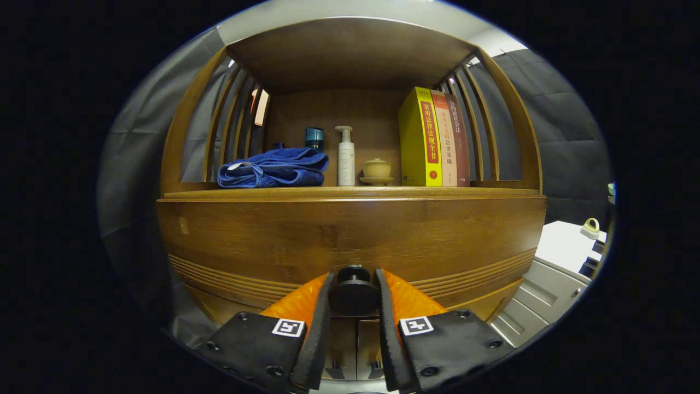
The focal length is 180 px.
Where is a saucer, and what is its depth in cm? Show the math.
Location: (378, 181)
Edge pixels: (361, 181), (391, 181)
Size in the image = 391 - 361 = 30 px
Actual size ≈ 8.7 cm
Distance = focal length × actual size / size in the image = 180 × 8.7 / 30 = 52.2 cm
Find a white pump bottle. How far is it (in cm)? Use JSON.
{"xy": [346, 146], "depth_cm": 50.8}
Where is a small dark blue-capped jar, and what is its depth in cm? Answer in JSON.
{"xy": [314, 133], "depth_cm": 49.2}
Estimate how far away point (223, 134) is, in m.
0.302
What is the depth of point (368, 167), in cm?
49.6
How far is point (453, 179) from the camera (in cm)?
39.0
